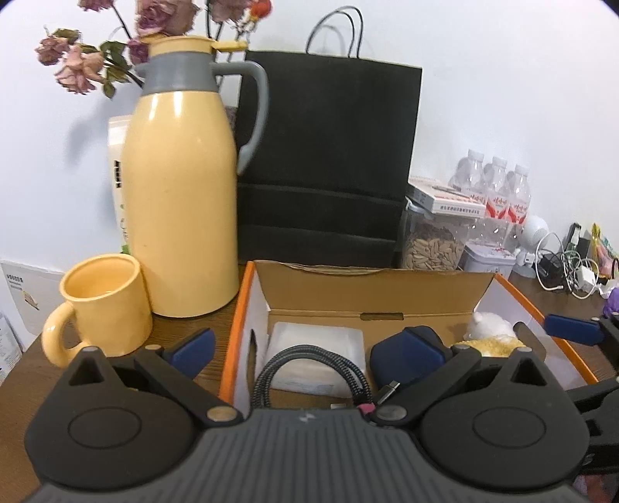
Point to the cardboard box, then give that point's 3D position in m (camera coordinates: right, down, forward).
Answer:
(371, 294), at (0.076, 0.043, 0.334)

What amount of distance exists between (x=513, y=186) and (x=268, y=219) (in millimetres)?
487

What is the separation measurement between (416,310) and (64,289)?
0.410 m

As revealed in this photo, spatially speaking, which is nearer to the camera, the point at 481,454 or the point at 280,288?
the point at 481,454

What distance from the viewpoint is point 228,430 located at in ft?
0.170

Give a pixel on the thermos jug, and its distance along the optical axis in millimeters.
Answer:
[181, 209], 264 millimeters

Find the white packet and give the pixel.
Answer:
[316, 340]

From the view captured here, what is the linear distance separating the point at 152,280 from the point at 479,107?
2.001 ft

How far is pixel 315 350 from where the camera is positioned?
21.7 cm

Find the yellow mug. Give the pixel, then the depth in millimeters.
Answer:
(104, 305), 214 millimeters

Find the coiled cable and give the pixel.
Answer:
(313, 371)

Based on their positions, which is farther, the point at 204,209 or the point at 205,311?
the point at 205,311

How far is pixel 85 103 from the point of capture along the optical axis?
0.416 m

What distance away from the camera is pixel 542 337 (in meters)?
0.234

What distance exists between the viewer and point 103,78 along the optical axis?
0.835 ft

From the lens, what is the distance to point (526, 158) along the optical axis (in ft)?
1.518

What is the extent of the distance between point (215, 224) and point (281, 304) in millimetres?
118

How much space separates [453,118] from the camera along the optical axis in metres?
0.443

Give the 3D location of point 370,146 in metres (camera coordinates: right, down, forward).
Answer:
(0.086, -0.154, 0.370)

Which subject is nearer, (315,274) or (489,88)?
(315,274)

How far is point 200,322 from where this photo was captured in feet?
1.020

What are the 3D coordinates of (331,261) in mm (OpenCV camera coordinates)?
(37, 5, 439)
